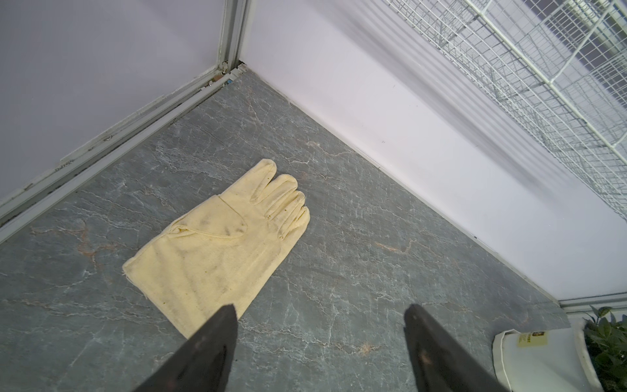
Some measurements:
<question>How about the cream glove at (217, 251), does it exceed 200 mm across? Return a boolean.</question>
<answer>false</answer>
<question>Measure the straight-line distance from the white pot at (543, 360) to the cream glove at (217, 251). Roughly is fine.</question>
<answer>560 mm</answer>
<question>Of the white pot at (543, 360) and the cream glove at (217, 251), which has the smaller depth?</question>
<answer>the cream glove</answer>
